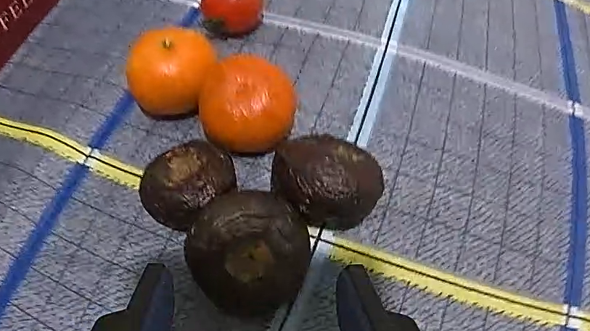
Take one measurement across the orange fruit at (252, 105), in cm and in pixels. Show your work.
Real size ≈ 3.6 cm
Edges: (200, 94), (293, 115)
Apparent size = √((293 - 200)² + (115 - 94)²) = 95 px
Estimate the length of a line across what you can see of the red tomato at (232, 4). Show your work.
Real size ≈ 3.1 cm
Edges: (199, 4), (263, 4)
Apparent size = 263 - 199 = 64 px
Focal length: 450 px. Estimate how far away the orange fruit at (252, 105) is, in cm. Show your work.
Distance = focal length × real size / apparent size = 450 × 3.6 / 95 = 17.1 cm
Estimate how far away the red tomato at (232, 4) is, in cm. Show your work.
Distance = focal length × real size / apparent size = 450 × 3.1 / 64 = 21.8 cm
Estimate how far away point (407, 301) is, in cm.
14.4
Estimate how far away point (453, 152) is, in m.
0.175
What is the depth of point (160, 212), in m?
0.152
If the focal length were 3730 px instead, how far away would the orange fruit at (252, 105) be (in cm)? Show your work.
Distance = focal length × real size / apparent size = 3730 × 3.6 / 95 = 141.3 cm
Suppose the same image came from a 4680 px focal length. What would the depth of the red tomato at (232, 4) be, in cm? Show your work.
Distance = focal length × real size / apparent size = 4680 × 3.1 / 64 = 226.7 cm
